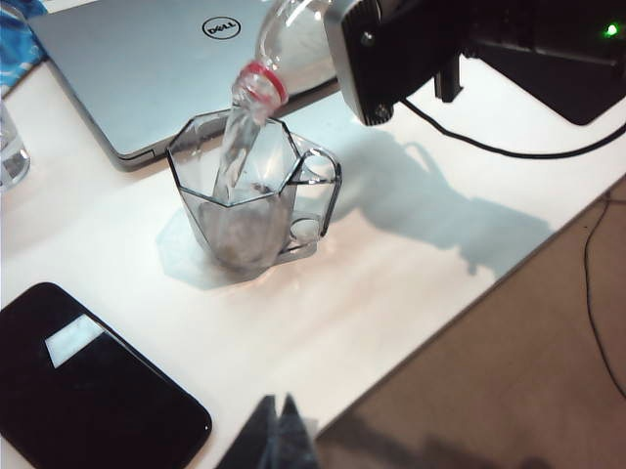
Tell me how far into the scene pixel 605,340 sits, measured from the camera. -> approx. 1.227 m
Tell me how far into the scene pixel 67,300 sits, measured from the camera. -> approx. 0.306 m
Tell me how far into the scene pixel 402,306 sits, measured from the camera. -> approx. 0.336 m
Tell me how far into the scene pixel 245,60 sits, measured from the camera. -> approx. 0.444 m
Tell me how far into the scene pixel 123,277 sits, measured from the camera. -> approx. 0.330 m
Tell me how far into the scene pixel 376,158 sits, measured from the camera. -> approx. 0.414 m
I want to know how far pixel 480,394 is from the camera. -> approx. 1.119 m
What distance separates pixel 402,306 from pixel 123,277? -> approx. 0.209 m
